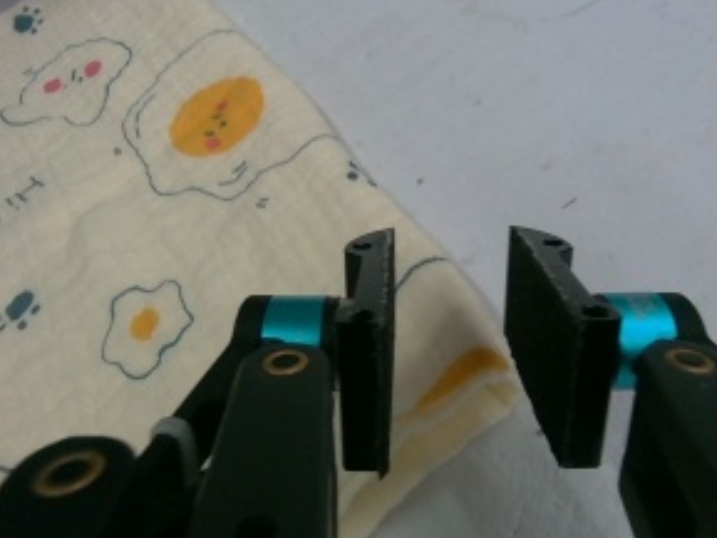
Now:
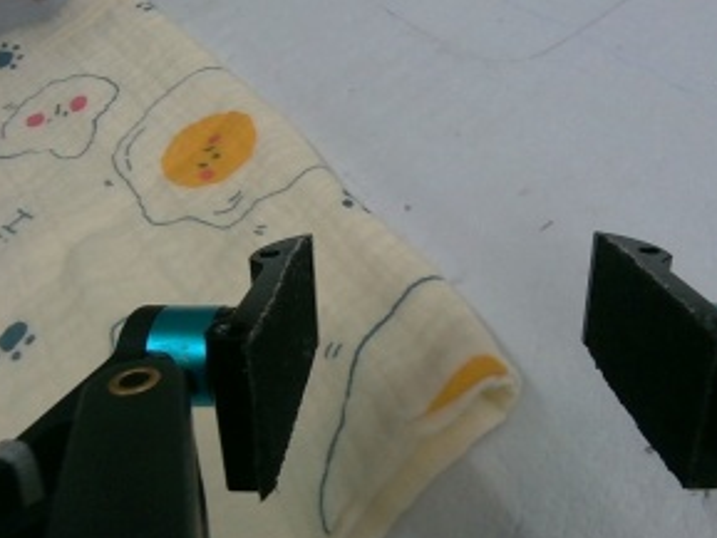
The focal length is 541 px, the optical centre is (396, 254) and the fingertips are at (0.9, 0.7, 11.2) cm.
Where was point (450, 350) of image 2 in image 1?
[447, 339]
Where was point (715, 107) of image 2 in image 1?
out of view
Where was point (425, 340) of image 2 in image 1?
[422, 328]
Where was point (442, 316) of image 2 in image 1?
[442, 301]
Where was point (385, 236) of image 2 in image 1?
[390, 212]
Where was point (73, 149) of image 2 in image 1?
[86, 116]
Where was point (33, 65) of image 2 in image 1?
[52, 30]
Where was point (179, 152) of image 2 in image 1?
[188, 119]
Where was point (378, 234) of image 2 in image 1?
[382, 209]
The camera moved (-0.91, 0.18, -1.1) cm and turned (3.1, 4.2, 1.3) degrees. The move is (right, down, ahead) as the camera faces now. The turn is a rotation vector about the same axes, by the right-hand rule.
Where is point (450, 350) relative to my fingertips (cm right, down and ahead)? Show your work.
Same point in image 1: (447, 339)
Lens distortion: small
With the camera's turn undone = (447, 339) rotated by (-3.1, -4.2, -1.3) degrees = (410, 368)
Disparity in x = 410 − 450 = -40 px
Pixels from centre = 410 − 396 = 14 px
Depth = (focal length × move right − pixels from centre × move ahead) / disparity = (541 × (-0.91) − 14 × (-1.1)) / (-40) = (-492.31 − (-15.4)) / (-40) = -476.91 / (-40) = 11.9 cm
Right of the camera = (x − centre x) × depth / focal length = (450 − 396) × 11.9 / 541 = 1.2 cm
Down from the camera = (y − centre y) × depth / focal length = (350 − 254) × 11.9 / 541 = 2.1 cm
Offset = (right, down, depth) − fingertips = (1.2, 2.1, 11.9) − (0.9, 0.7, 11.2) = (0.3, 1.4, 0.7) cm
If I closed now, would that point be between the fingertips? maybe
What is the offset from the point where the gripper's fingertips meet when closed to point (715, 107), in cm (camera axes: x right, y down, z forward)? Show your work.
Same point in image 1: out of view, so can't triangulate
Estimated depth ≈ 17.9 cm
Right of the camera = (x − centre x) × depth / focal length = (715 − 396) × 17.9 / 541 = 10.6 cm
Down from the camera = (y − centre y) × depth / focal length = (107 − 254) × 17.9 / 541 = -4.9 cm
Offset = (right, down, depth) − fingertips = (10.6, -4.9, 17.9) − (0.9, 0.7, 11.2) = (9.7, -5.6, 6.7) cm
If I closed now, would that point be between the fingertips? no
